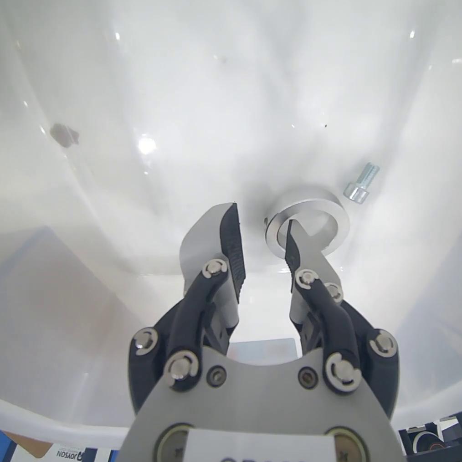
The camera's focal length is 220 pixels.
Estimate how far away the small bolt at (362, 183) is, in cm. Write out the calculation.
Actual span ≈ 2.3 cm
Endpoints: (351, 200), (374, 165)
Apparent span = √((374 - 351)² + (200 - 165)²) = 42 px
Distance from the camera = focal length · actual span / apparent span = 220 · 2.3 / 42 = 12.0 cm
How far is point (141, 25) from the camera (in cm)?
8.0
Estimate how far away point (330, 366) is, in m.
0.061
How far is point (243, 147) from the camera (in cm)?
11.3
